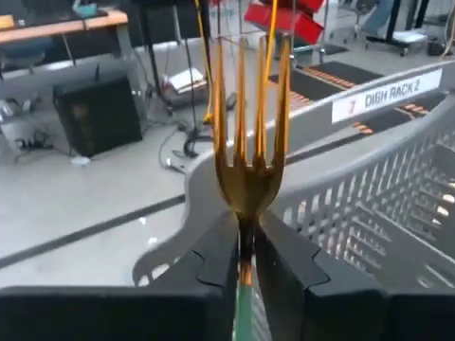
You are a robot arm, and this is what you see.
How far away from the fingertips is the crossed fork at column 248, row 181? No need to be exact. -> 2 cm
